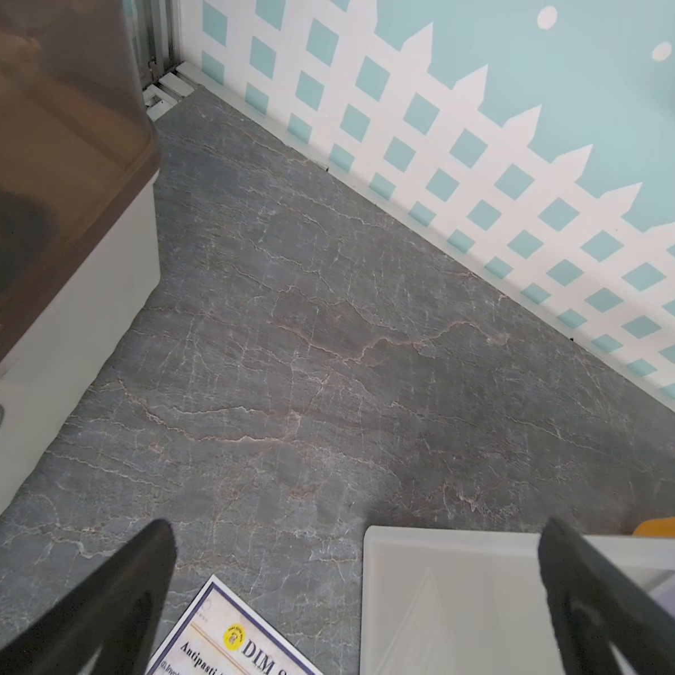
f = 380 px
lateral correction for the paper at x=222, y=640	left
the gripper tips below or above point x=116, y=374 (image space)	below
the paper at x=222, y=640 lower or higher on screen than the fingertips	lower
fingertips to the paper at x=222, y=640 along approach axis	2.7 in
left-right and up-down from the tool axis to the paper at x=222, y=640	3.3 in left, 7.4 in down
